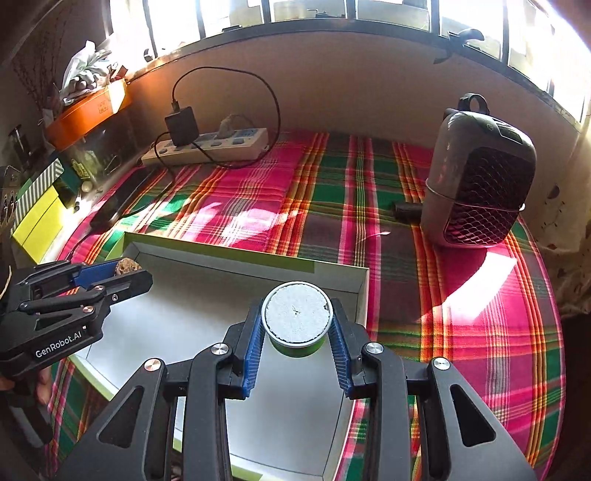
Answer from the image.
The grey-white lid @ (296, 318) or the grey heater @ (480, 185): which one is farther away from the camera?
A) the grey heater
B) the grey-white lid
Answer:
A
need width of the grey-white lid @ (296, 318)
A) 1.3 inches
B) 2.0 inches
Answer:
A
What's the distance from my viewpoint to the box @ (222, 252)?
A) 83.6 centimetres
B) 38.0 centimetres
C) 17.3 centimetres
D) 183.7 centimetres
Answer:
C
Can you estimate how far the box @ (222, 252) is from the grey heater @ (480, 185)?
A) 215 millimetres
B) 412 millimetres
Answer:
A
